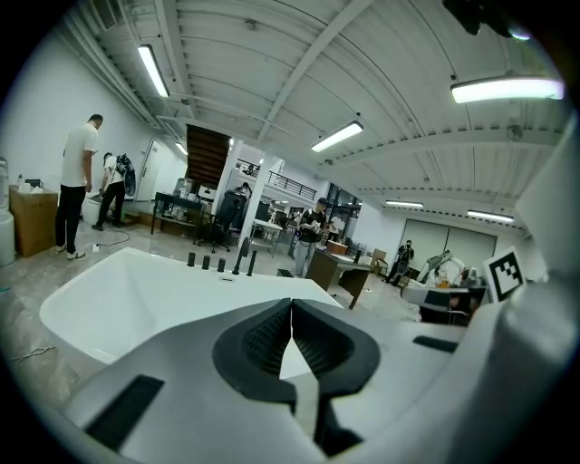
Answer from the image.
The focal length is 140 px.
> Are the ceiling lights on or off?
on
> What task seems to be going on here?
Unclear, possibly something at the bathtub
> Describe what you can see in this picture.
A white bathtub with dark fittings along its rim sits in front of your black gripper fingers, in a large white workshop-like room with several people, desks and bright ceiling lights.
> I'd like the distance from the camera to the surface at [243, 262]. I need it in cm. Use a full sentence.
The camera is separated from the surface at [243, 262] by 260 cm.
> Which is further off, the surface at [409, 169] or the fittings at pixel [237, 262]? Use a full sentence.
Seen from the camera, of the surface at [409, 169] and the fittings at pixel [237, 262] the further one is the surface at [409, 169].
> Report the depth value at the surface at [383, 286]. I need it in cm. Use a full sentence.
From where the picture was taken, the surface at [383, 286] is about 352 cm away.
